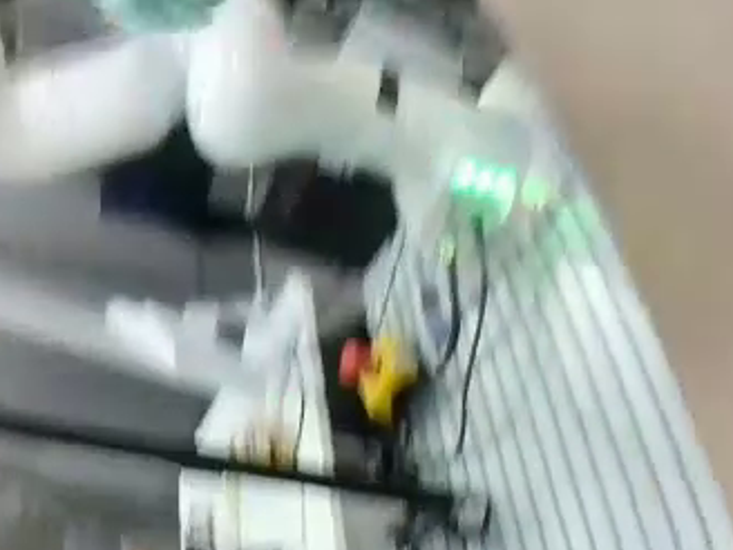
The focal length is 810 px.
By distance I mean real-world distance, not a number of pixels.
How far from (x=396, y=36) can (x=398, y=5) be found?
0.099 metres

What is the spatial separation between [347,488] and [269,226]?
181.2cm

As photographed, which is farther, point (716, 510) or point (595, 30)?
point (595, 30)

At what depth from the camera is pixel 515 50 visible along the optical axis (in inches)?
29.43

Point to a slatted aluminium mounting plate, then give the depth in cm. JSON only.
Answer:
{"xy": [606, 486], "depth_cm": 69.0}

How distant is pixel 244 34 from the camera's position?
2.466ft

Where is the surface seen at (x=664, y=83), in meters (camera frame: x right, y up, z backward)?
(0.217, 0.144, -0.555)

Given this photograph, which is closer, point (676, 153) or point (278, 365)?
point (676, 153)

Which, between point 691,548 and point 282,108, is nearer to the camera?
point 691,548

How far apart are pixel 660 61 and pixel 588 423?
1.136ft

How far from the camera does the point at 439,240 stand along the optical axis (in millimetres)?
940

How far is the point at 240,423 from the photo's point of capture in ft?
4.117

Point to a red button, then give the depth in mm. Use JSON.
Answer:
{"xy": [354, 363], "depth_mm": 1000}

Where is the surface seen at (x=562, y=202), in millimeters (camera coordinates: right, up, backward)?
(211, 82, -858)

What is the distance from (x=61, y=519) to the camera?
275.2cm

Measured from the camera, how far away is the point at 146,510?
9.721 ft

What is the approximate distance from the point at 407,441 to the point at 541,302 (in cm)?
27.8

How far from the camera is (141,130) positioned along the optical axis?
2.679ft

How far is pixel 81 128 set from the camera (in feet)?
2.589
